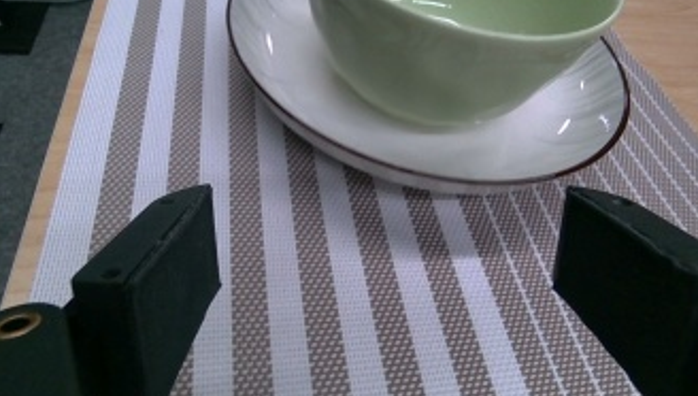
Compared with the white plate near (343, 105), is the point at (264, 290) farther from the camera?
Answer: No.
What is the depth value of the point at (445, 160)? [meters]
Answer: That's 0.194 m.
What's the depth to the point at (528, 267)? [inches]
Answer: About 6.9 in.
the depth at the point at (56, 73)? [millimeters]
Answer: That's 1063 mm.
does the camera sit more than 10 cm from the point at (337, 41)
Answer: Yes.
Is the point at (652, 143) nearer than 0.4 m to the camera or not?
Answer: Yes.
